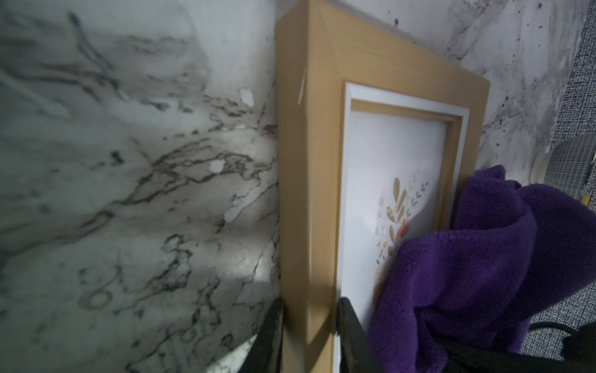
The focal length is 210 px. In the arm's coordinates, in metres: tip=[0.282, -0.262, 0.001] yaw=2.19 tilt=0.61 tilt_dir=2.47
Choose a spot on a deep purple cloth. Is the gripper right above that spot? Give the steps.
Deep purple cloth: pixel (476, 276)
Where the gripper would land: (297, 300)
Offset right in the image ≈ 0.085 m
Offset up in the image ≈ 0.002 m
Image right, in the arm's axes = (cos(yaw), sin(yaw)) = (cos(2.19), sin(2.19)) = (-0.580, 0.814)
Image up, in the arm's axes = (-sin(yaw), cos(yaw)) = (-0.814, -0.580)
Move = offset right · image right + offset up · image up = 0.085 · (-0.580, 0.814) + 0.002 · (-0.814, -0.580) = (-0.051, 0.068) m
Goal = tip + move = (0.282, -0.262) + (-0.051, 0.068) = (0.231, -0.194) m
Length of the move = √((-0.051)² + 0.068²) = 0.085 m
Lined up (within 0.02 m)? 0.085 ≥ 0.02, so no
